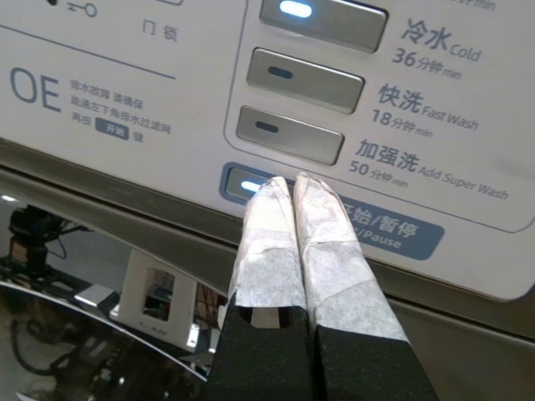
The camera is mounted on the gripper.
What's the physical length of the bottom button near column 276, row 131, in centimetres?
The real-world length of the bottom button near column 276, row 131 comes to approximately 2.8cm.

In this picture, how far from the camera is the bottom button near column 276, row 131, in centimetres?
Seen from the camera, the bottom button near column 276, row 131 lies at a depth of 11.8cm.

